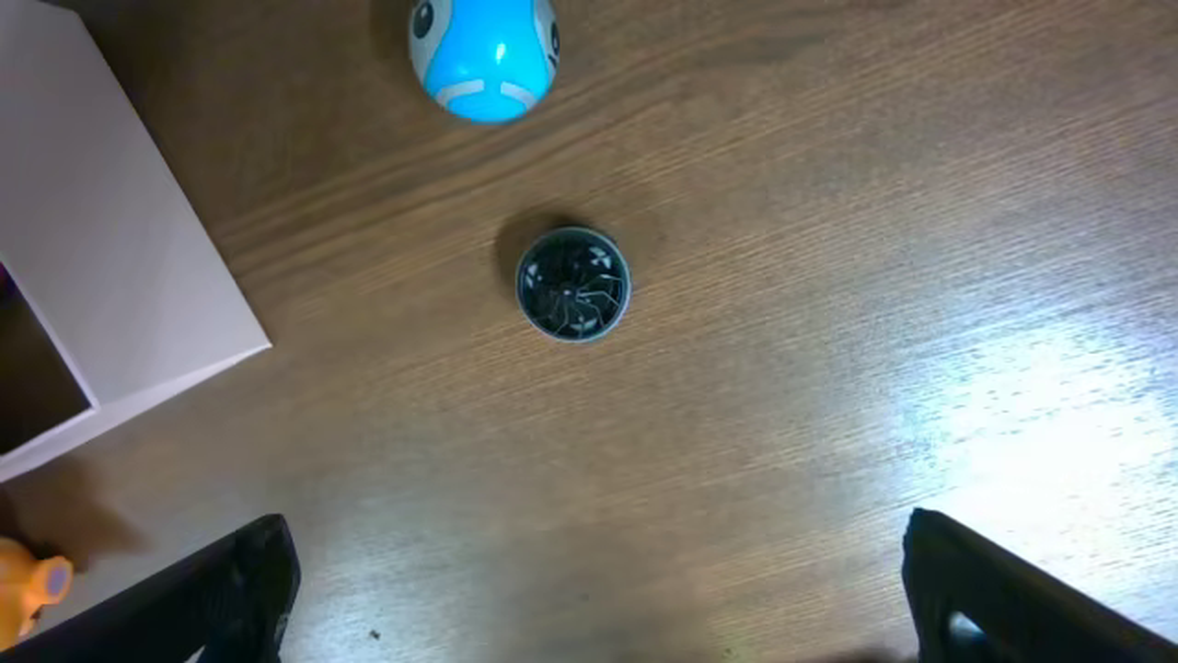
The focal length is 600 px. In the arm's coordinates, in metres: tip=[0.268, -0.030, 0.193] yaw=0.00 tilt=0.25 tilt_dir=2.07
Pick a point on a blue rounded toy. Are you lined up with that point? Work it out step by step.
Blue rounded toy: at (485, 43)
Where the gripper would land: (637, 316)
Error right in the picture ≈ -0.055 m
Error up in the picture ≈ 0.112 m
Picture right, in the arm's axes = (cos(yaw), sin(yaw)) = (cos(0.00), sin(0.00)) = (1.000, 0.000)
Picture up, in the arm's axes = (-sin(yaw), cos(yaw)) = (0.000, 1.000)
Move = error right · picture right + error up · picture up = -0.055 · (1.000, 0.000) + 0.112 · (0.000, 1.000) = (-0.055, 0.112) m
Goal = tip + move = (0.268, -0.030) + (-0.055, 0.112) = (0.213, 0.082) m
Length of the move = √((-0.055)² + 0.112²) = 0.125 m
Lined up (within 0.02 m)? 0.125 ≥ 0.02, so no
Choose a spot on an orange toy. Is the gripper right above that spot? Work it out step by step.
Orange toy: at (34, 581)
Where the gripper would land: (637, 316)
Error right in the picture ≈ -0.362 m
Error up in the picture ≈ -0.170 m
Picture right, in the arm's axes = (cos(yaw), sin(yaw)) = (cos(0.00), sin(0.00)) = (1.000, 0.000)
Picture up, in the arm's axes = (-sin(yaw), cos(yaw)) = (0.000, 1.000)
Move = error right · picture right + error up · picture up = -0.362 · (1.000, 0.000) + (-0.170) · (0.000, 1.000) = (-0.362, -0.170) m
Goal = tip + move = (0.268, -0.030) + (-0.362, -0.170) = (-0.094, -0.200) m
Length of the move = √((-0.362)² + (-0.170)²) = 0.400 m
Lined up (within 0.02 m)? 0.400 ≥ 0.02, so no
